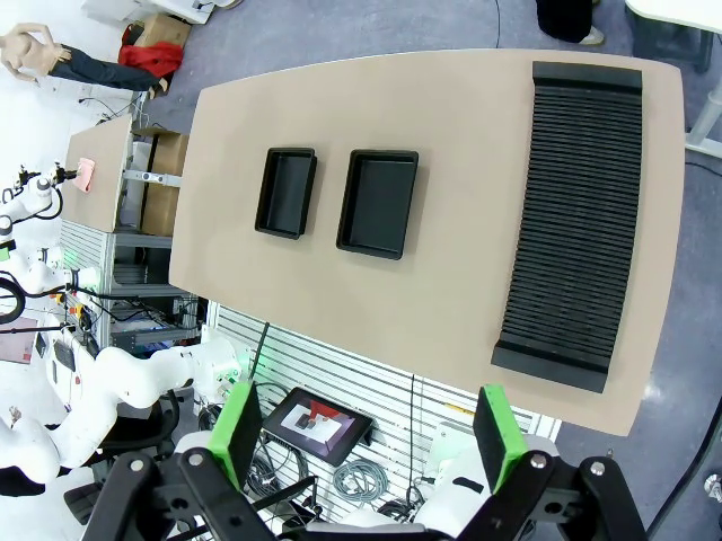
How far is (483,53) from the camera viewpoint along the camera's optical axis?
24.31 inches

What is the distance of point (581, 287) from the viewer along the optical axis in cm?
52.7

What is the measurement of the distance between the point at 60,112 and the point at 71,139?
71.6cm

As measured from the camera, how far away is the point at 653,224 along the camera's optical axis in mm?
477

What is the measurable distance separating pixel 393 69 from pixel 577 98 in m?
0.362

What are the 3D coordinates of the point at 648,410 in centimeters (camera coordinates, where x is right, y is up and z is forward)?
(105.0, -47.3, 115.5)

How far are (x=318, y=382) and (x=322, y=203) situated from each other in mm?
453

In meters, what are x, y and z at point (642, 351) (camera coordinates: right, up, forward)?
(0.418, -0.103, 0.490)

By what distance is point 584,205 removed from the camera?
0.522 metres

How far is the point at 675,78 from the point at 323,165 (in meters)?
0.690

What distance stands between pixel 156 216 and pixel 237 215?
4.979ft

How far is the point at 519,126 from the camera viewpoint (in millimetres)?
592

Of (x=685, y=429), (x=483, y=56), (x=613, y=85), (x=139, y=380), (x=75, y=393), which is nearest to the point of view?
(x=613, y=85)

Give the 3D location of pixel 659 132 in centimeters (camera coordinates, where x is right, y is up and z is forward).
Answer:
(45.2, 22.5, 46.0)

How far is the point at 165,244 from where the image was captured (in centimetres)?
196.9

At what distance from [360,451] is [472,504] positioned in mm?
395

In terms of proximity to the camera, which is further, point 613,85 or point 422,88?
point 422,88

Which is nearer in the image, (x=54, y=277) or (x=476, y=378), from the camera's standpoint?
(x=476, y=378)

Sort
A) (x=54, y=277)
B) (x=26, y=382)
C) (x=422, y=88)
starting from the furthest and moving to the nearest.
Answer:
(x=26, y=382) > (x=54, y=277) > (x=422, y=88)

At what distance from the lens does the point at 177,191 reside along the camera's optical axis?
205.5cm

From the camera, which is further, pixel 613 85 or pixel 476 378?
pixel 476 378

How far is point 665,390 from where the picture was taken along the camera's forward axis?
1123mm

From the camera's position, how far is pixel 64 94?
2.473 metres
